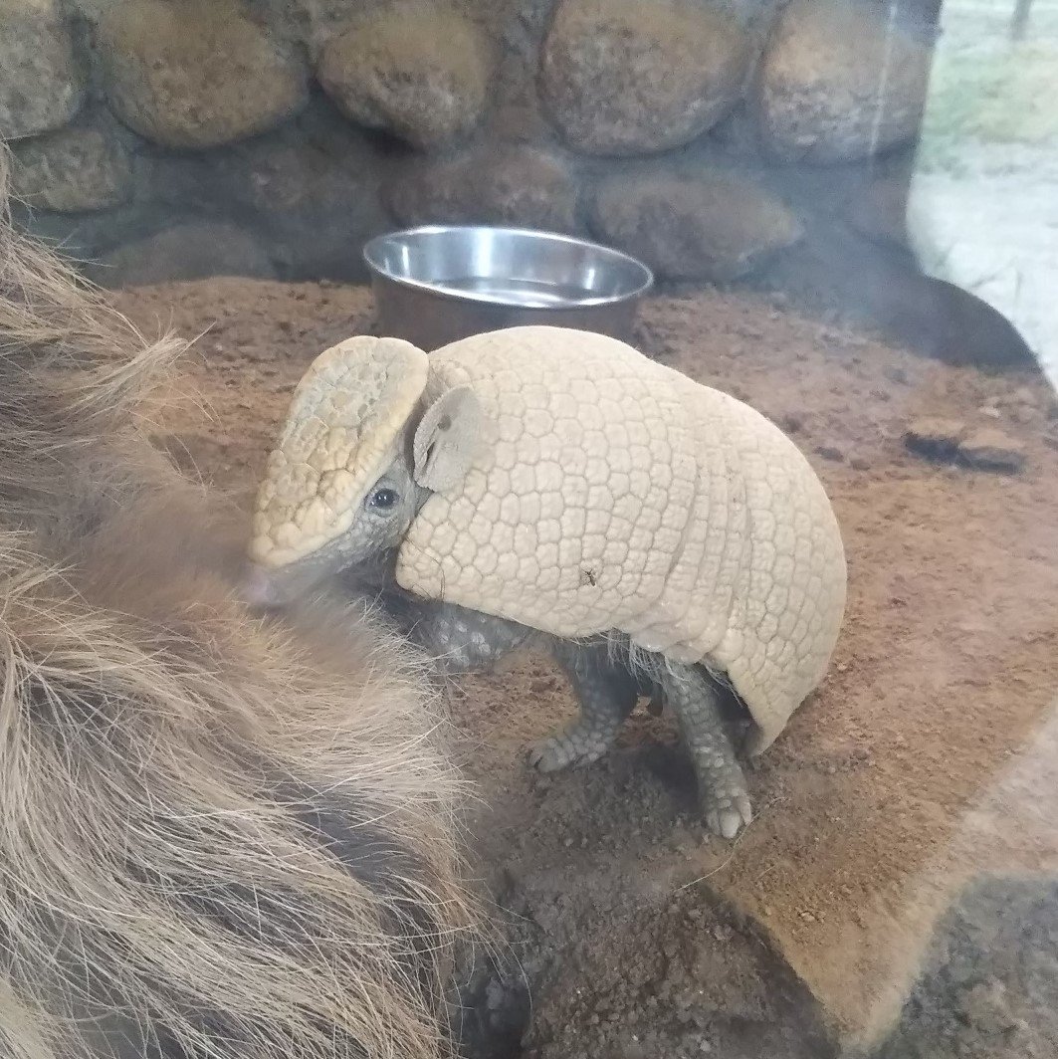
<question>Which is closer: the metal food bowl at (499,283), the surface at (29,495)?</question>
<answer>surface at (29,495)</answer>
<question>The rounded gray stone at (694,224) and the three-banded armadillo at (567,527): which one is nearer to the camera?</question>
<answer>three-banded armadillo</answer>
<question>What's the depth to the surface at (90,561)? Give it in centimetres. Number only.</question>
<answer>48</answer>
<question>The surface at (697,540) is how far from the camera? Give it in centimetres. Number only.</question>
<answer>56</answer>
